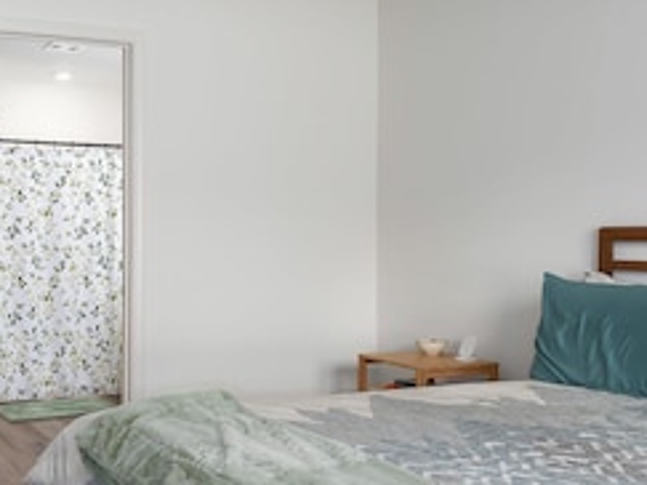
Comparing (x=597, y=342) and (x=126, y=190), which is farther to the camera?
(x=126, y=190)

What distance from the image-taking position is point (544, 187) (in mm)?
3710

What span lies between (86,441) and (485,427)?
99cm

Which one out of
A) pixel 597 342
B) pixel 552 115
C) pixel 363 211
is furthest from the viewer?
pixel 363 211

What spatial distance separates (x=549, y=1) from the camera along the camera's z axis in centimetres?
369

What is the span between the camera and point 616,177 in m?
3.45

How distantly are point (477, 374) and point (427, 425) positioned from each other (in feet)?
5.33

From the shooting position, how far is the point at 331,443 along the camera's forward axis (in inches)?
73.3

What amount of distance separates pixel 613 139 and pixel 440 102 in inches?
36.2

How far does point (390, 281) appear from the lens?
14.6 feet

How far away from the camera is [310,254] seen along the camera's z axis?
4.35 metres

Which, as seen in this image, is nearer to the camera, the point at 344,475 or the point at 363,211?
the point at 344,475

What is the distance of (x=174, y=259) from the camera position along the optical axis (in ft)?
12.9

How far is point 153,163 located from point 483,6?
5.15ft

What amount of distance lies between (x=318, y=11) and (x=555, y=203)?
150 cm

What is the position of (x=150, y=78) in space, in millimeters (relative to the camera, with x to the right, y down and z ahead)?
(-784, -745, 3847)

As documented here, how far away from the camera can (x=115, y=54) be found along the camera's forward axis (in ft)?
17.1

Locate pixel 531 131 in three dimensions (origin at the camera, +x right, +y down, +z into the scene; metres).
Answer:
(0.79, -0.44, 3.76)

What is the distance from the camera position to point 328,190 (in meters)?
4.40

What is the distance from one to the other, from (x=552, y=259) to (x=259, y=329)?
1.32 m

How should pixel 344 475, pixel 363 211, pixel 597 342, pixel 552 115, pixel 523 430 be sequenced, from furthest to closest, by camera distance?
pixel 363 211 > pixel 552 115 > pixel 597 342 > pixel 523 430 > pixel 344 475

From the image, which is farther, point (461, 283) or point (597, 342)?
point (461, 283)

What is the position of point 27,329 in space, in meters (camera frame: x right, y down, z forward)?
(-2.04, 0.61, 5.72)
